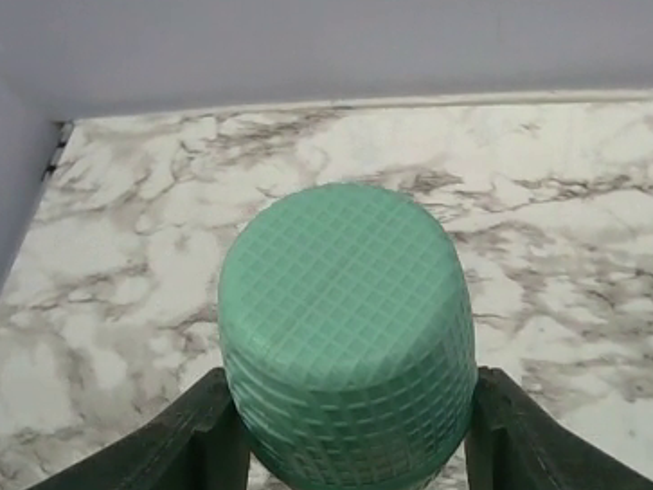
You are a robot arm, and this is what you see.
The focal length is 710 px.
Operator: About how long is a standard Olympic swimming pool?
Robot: An Olympic swimming pool is 50 metres long.
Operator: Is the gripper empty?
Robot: No, it is holding something.
Operator: If I'm looking through this camera, how far away is the spot at pixel column 245, row 71?
Robot: 648mm
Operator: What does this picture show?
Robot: A rounded green object with a grid-like texture is held between two dark gripper fingers above a white and grey-brown marbled surface with plain greyish walls beside it.
